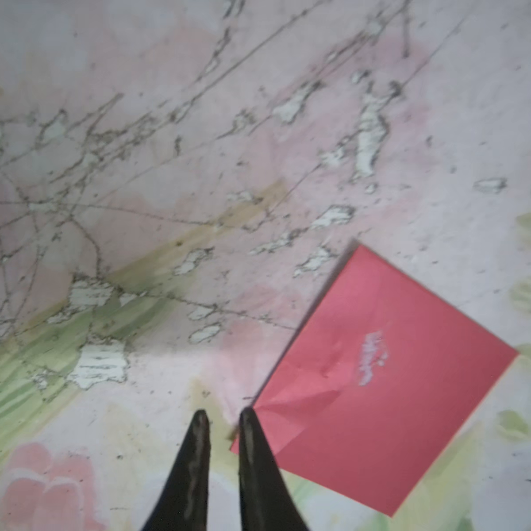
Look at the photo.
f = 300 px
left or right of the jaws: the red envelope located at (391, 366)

right

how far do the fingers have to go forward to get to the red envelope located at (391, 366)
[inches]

1.8

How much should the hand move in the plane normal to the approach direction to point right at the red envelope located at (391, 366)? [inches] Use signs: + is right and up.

[3.2, -0.9]

